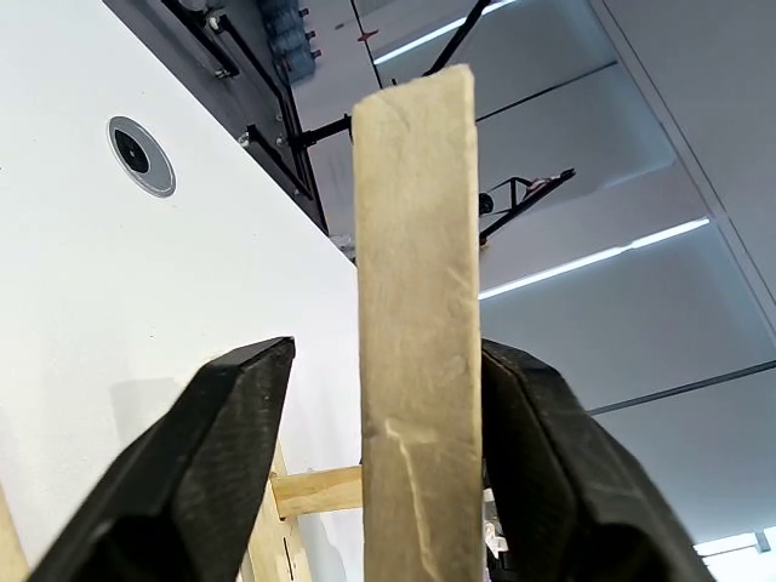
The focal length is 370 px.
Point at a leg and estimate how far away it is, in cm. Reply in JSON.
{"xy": [418, 304], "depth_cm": 7.1}
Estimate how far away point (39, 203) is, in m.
0.189
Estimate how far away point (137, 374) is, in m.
0.212
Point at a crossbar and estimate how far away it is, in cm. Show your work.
Position in the image: (318, 489)
Endpoints: (315, 471), (321, 512)
Span in the image = √((321 - 315)² + (512 - 471)²) = 41 px
True span ≈ 2.8 cm
Depth = focal length · true span / span in the image = 370 · 2.8 / 41 = 25.3 cm
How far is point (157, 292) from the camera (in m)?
0.248
